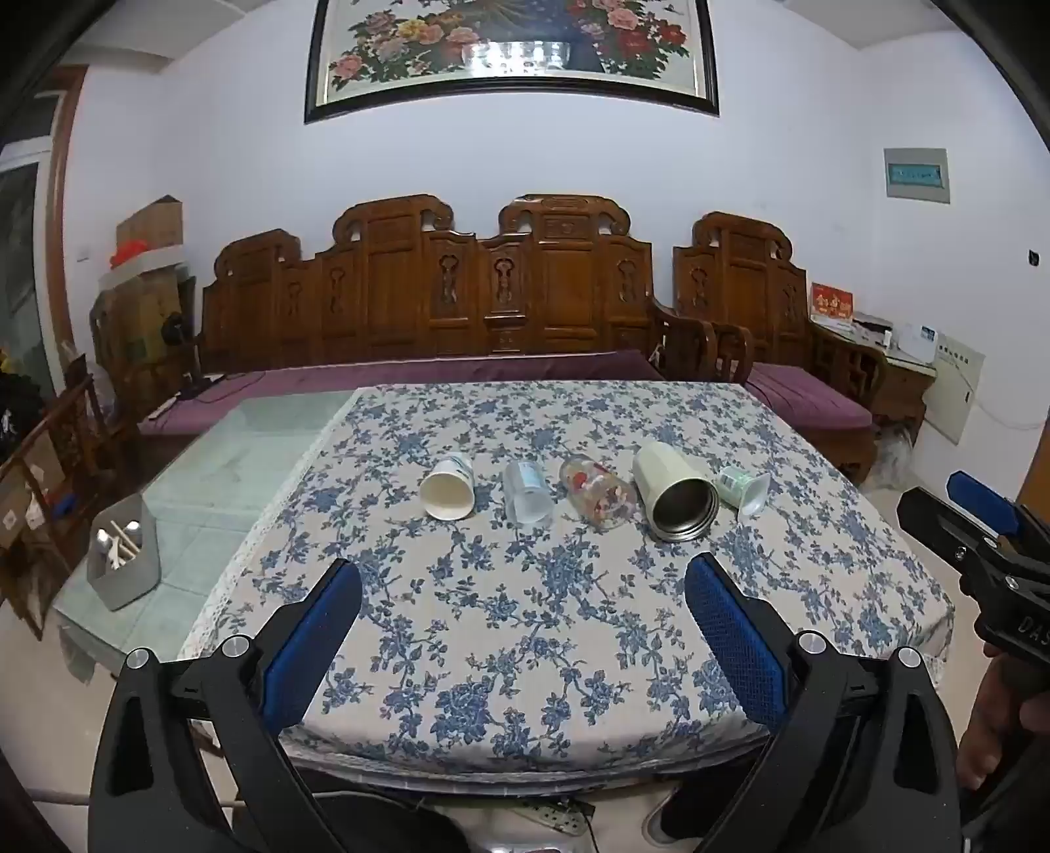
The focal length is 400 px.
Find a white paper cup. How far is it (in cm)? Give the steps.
Position in the image: (448, 489)
Edge pixels: (420, 488), (473, 485)
Apparent span = sqrt((473 - 420)^2 + (488 - 485)^2) = 53 px
Real span ≈ 6.8 cm
Depth = focal length * real span / apparent span = 400 * 6.8 / 53 = 51.3 cm
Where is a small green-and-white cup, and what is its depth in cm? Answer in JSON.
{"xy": [743, 489], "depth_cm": 47.5}
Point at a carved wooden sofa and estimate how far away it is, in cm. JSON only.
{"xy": [460, 296], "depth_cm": 148.5}
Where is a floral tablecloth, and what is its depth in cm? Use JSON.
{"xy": [525, 624], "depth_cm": 36.5}
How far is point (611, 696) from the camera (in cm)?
29.3
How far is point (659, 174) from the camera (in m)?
1.32
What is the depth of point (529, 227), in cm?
142.3
